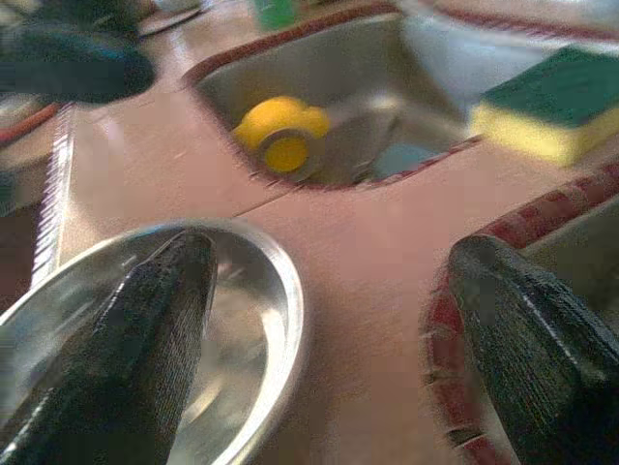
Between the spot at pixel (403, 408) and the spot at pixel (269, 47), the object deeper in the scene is the spot at pixel (269, 47).
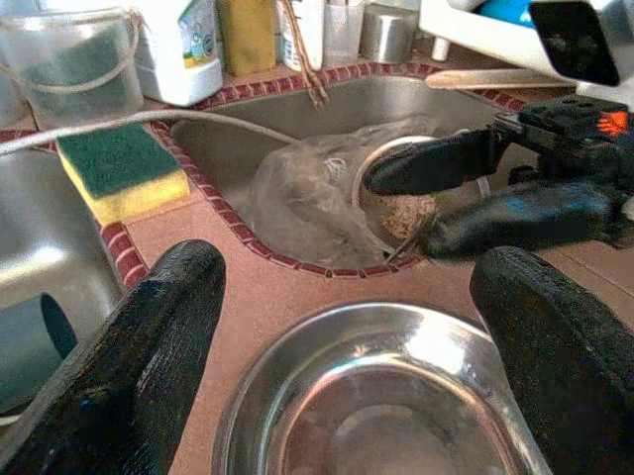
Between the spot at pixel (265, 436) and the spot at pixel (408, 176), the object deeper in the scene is the spot at pixel (408, 176).
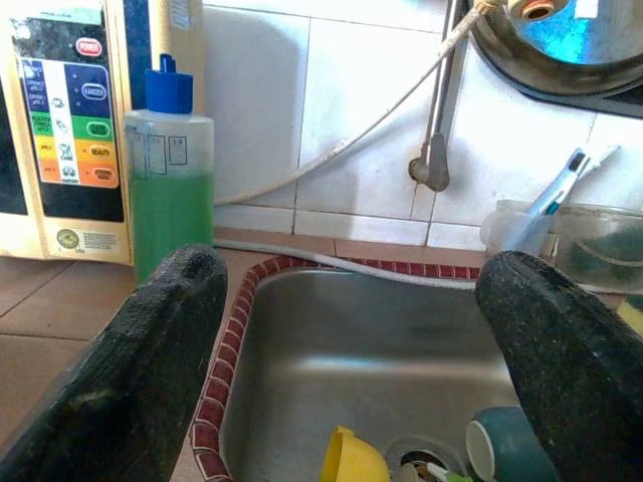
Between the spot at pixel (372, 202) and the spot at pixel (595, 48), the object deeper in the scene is the spot at pixel (372, 202).
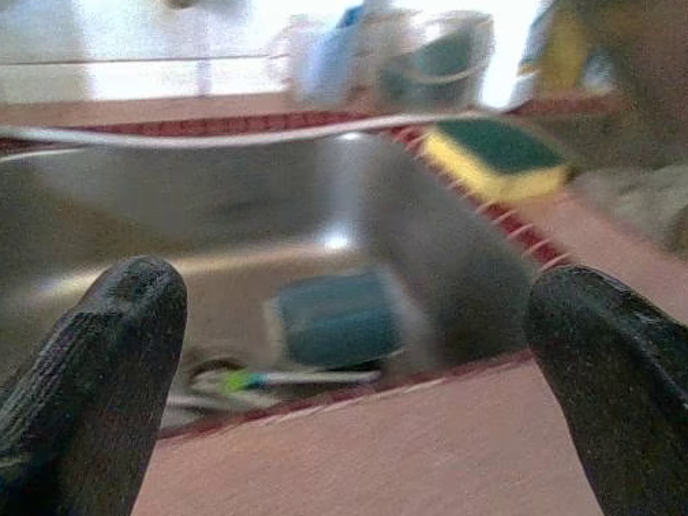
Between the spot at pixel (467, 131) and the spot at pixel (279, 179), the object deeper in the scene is the spot at pixel (279, 179).
